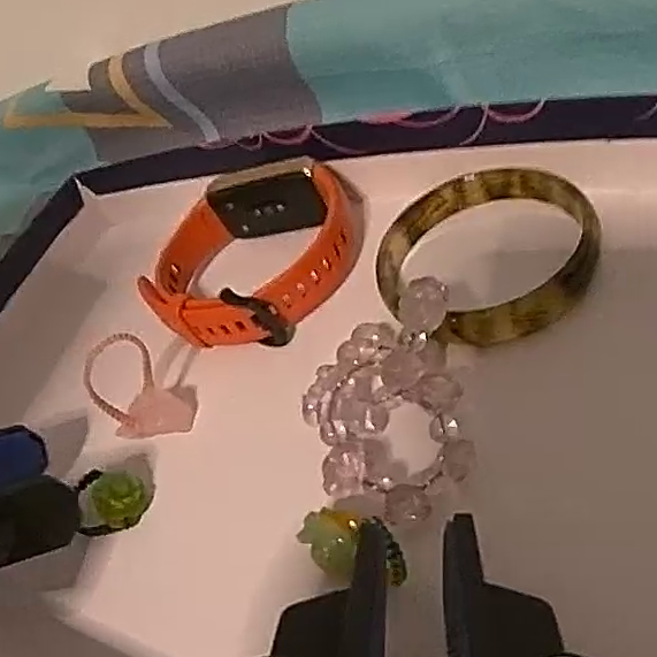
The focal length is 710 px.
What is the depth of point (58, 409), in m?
0.220
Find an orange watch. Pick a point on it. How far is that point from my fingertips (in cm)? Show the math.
Where the fingertips would meet: at (410, 563), depth ≈ 12.9 cm
Orange watch: at (288, 195), depth ≈ 21.9 cm
Ahead = object depth − fingertip depth = 21.9 − 12.9 = 9.0 cm
Right of the fingertips ≈ -3.8 cm
Down from the fingertips ≈ -9.2 cm
Total distance = √(ahead² + right² + down²) = √(9.0² + (-3.8)² + (-9.2)²) = 13.4 cm
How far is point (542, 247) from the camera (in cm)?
18.7
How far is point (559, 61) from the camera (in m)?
0.235
